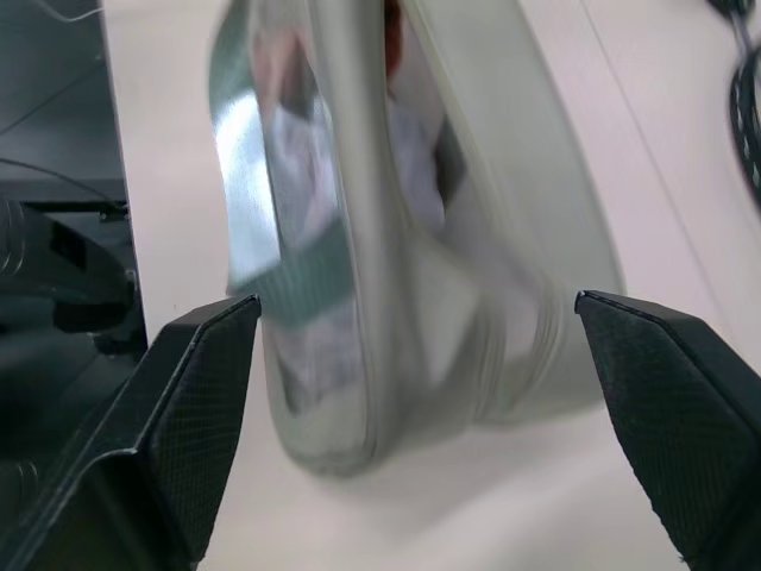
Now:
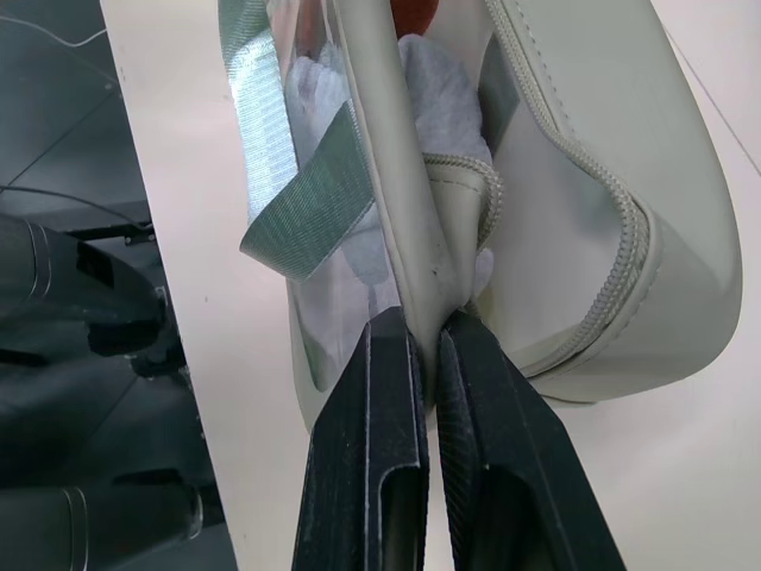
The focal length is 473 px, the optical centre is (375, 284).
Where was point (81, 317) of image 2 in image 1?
[49, 294]
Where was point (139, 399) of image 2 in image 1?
[98, 376]
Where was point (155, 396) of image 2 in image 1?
[114, 375]
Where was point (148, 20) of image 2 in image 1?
[144, 35]
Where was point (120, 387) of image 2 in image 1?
[80, 363]
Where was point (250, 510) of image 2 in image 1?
hidden
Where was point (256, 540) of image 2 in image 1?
hidden
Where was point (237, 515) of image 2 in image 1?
hidden
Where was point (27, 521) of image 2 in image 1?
out of view
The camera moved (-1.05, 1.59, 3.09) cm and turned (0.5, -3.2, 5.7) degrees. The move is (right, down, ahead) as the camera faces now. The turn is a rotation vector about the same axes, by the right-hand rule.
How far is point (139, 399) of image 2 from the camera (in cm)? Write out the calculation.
In image 1: (98, 376)
Lens distortion: small
With the camera's turn undone = (98, 376) rotated by (-0.5, 3.2, -5.7) degrees = (142, 403)
Shift in y = 403 − 399 = 4 px, too small to triangulate
Depth by eye ≈ 85.5 cm
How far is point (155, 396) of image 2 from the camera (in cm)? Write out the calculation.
In image 1: (114, 375)
Lens distortion: small
With the camera's turn undone = (114, 375) rotated by (-0.5, 3.2, -5.7) degrees = (157, 400)
Shift in y = 400 − 396 = 4 px, too small to triangulate
Depth by eye ≈ 86.1 cm
